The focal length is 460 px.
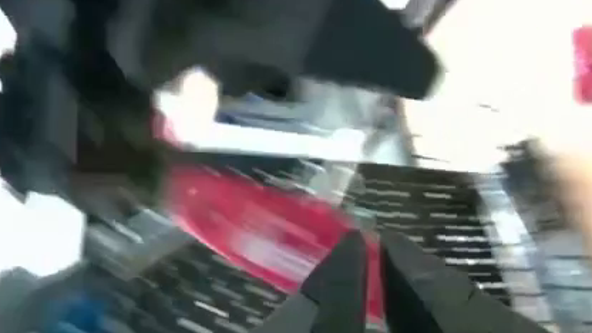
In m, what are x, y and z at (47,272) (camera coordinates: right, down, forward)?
(-0.159, 0.069, 0.309)

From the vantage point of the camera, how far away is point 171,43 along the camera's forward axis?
127 millimetres

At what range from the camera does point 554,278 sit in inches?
15.34

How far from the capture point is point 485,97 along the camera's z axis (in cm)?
55.3

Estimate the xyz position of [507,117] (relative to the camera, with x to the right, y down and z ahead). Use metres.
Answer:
(0.244, -0.057, 0.514)

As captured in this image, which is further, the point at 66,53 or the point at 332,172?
the point at 332,172

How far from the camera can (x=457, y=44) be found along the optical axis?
616mm

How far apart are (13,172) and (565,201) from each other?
17.84 inches

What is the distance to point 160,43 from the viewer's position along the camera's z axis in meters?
0.125

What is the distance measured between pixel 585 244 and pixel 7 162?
44.8 centimetres

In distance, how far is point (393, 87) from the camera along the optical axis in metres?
0.122

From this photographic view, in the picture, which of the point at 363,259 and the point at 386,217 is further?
the point at 386,217

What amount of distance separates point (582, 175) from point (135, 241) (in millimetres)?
396

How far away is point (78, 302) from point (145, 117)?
176 mm

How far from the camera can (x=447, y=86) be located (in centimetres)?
62.8

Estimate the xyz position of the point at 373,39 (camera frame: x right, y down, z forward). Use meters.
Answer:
(0.021, -0.033, 0.120)

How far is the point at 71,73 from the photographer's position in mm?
152

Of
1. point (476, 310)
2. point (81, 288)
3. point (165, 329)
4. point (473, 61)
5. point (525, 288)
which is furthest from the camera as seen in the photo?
point (473, 61)

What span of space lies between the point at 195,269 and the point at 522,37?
0.429 metres

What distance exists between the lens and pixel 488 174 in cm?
50.3

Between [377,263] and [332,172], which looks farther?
[332,172]

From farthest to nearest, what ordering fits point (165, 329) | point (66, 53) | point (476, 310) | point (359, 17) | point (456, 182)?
point (456, 182), point (165, 329), point (66, 53), point (359, 17), point (476, 310)

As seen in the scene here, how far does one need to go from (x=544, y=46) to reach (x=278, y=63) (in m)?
0.453
